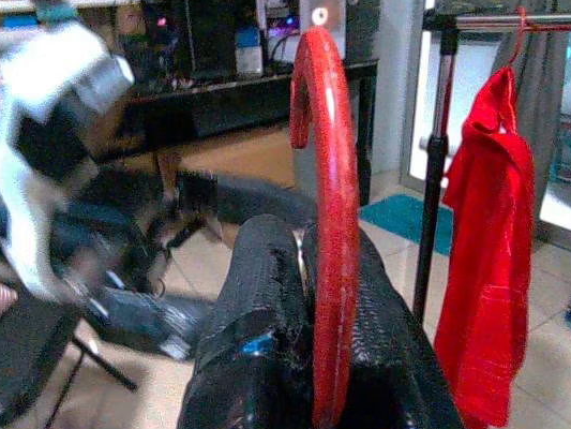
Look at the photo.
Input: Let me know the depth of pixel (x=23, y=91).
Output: 142 millimeters.
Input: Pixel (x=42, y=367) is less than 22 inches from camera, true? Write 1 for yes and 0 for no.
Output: 0
